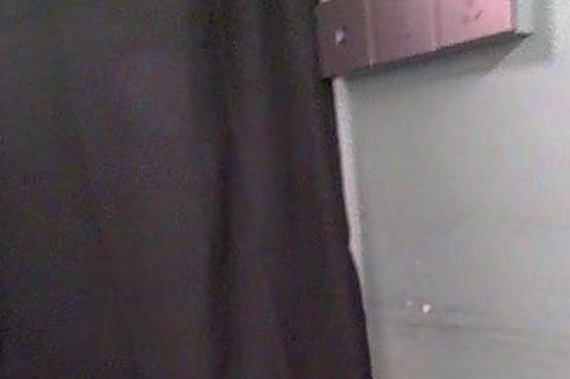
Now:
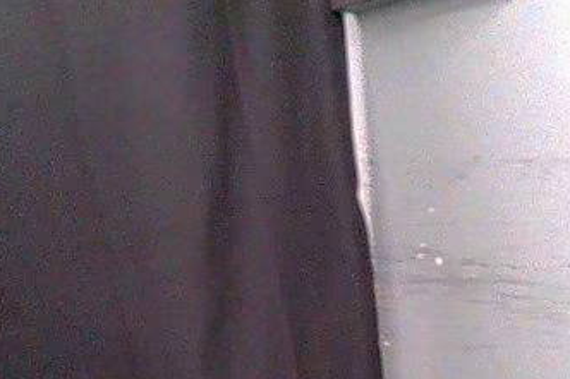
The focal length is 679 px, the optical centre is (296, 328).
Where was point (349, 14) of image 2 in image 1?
[338, 81]
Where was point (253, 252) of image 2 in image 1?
[252, 301]
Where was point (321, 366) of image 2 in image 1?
out of view
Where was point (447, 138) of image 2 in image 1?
[430, 196]
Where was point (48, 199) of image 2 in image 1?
[63, 260]
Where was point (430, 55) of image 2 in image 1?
[413, 121]
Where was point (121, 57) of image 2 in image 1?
[129, 128]
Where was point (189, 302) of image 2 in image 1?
[194, 349]
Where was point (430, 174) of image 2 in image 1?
[415, 228]
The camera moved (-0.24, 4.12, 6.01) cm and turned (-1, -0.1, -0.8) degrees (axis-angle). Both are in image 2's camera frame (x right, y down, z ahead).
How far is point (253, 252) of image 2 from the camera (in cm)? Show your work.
Match in image 1: (252, 301)
Lens distortion: small
Without the rotation = (252, 301) rotated by (1, 0.1, 0.8) degrees = (254, 289)
Disparity in y = 289 - 252 = 37 px
Pixels from centre = 289 - 328 = -39 px
Depth = (focal length * move down - pixels from centre * move ahead) / disparity = (679 * 4.12 - (-39) * 6.01) / 37 = (2797.48 - (-234.39)) / 37 = 3031.87 / 37 = 81.9 cm
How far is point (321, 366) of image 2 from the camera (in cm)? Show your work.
Match in image 1: out of view, so can't triangulate
Estimated depth ~ 87.3 cm
